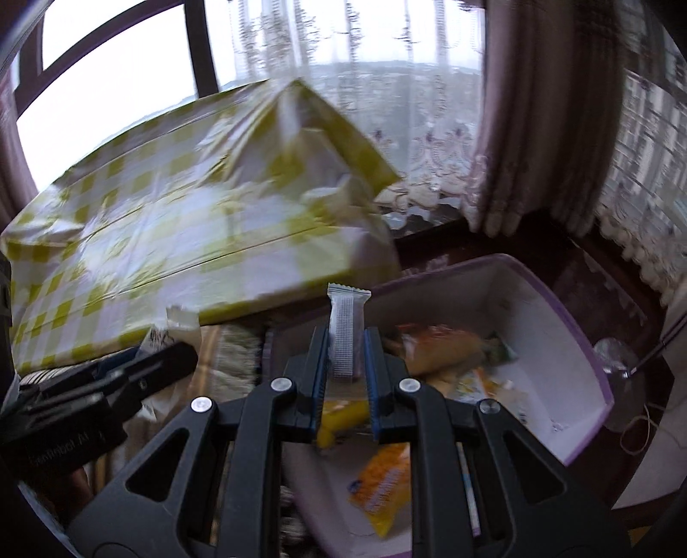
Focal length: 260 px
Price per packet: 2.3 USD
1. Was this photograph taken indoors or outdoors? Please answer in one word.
Indoors
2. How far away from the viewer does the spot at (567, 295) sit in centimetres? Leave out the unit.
82.8
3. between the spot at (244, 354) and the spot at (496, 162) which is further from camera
spot at (496, 162)
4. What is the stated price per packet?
The stated price is 2.3 USD per packet.
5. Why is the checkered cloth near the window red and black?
The checkered cloth is not red and black; it is yellow-green and white.
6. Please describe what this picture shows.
A black two-jawed gripper holds a small white packet above a white container of colourful packages, with a checkered cloth and curtained windows beyond.
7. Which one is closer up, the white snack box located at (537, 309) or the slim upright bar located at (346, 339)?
slim upright bar
